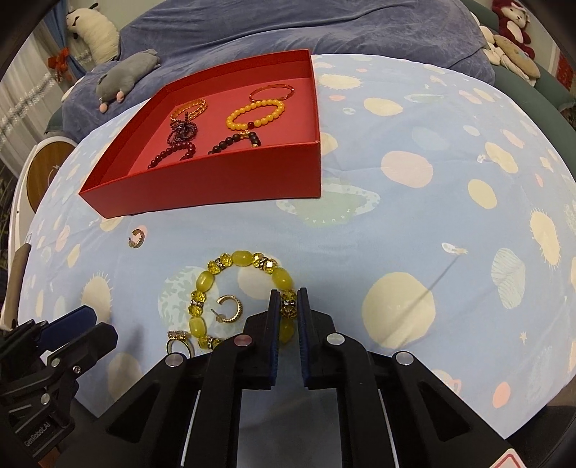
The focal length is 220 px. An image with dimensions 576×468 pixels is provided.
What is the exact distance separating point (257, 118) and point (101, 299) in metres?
0.248

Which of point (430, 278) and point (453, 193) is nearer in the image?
point (430, 278)

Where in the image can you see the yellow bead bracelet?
[207, 284]

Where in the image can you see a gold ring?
(178,344)

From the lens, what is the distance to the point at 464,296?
0.107 meters

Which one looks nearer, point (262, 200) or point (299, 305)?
point (299, 305)

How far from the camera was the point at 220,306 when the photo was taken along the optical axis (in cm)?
13.2

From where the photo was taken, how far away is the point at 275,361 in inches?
2.83

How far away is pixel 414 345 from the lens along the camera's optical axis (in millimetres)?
101

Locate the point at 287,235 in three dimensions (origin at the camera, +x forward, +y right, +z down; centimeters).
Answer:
(14.7, -0.1, -0.4)

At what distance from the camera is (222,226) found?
6.26 inches

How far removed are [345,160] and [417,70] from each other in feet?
1.074

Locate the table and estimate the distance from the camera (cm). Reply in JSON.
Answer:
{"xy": [414, 201], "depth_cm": 14.4}

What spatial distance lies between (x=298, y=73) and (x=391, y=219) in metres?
0.261

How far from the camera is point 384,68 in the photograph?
0.895ft

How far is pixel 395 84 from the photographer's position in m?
0.236

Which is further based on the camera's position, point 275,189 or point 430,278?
point 275,189

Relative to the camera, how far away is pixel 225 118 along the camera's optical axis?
0.234 metres

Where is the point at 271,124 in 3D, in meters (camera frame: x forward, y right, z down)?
(0.210, -0.019, -0.123)

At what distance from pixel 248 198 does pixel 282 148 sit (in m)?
0.054
